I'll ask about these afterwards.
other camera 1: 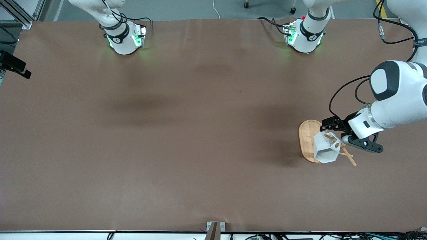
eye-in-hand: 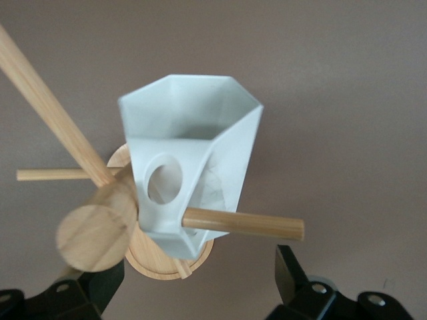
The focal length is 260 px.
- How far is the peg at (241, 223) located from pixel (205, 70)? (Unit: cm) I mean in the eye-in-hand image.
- 31.1 cm.
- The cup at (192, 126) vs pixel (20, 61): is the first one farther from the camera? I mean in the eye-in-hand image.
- Yes.
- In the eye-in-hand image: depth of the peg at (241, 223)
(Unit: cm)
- 11.5 cm.
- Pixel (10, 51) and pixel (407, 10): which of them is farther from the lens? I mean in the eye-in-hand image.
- Pixel (407, 10).
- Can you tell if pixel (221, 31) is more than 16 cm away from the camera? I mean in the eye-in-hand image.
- Yes.
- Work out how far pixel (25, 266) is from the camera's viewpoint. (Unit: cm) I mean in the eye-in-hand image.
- 36.2 cm.
